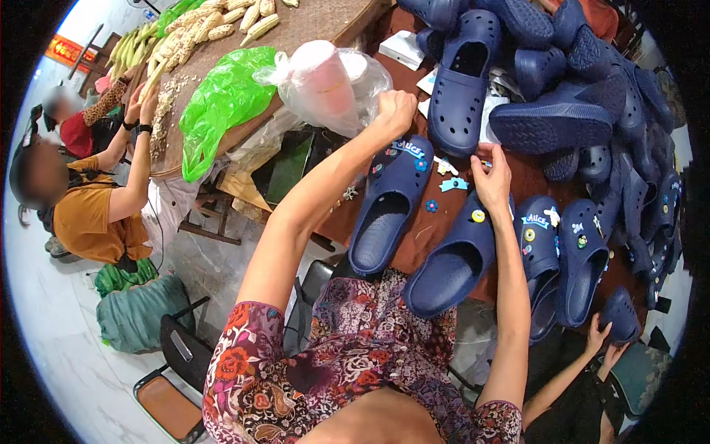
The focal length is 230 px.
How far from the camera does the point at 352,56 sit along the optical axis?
0.354 metres

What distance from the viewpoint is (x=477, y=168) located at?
35.6cm

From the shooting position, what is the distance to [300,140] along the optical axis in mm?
529

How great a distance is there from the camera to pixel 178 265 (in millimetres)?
1346

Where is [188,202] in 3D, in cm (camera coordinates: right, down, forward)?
(-63.9, -6.0, 72.0)

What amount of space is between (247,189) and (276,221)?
0.274m

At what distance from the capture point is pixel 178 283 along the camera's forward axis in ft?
4.260

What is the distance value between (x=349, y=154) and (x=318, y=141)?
157 millimetres

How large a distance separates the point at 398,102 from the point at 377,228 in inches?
9.24

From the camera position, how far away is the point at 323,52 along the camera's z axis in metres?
0.233

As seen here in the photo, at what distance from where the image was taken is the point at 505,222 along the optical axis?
0.311 m

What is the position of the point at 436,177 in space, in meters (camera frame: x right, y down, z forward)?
(0.173, -0.084, 0.444)

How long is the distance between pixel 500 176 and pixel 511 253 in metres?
0.129

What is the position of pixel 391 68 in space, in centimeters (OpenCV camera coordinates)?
(9.8, -38.0, 48.4)

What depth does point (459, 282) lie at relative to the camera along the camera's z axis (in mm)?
396

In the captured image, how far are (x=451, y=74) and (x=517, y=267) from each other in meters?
0.376

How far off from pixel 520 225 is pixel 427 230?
0.668 feet

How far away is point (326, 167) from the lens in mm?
314
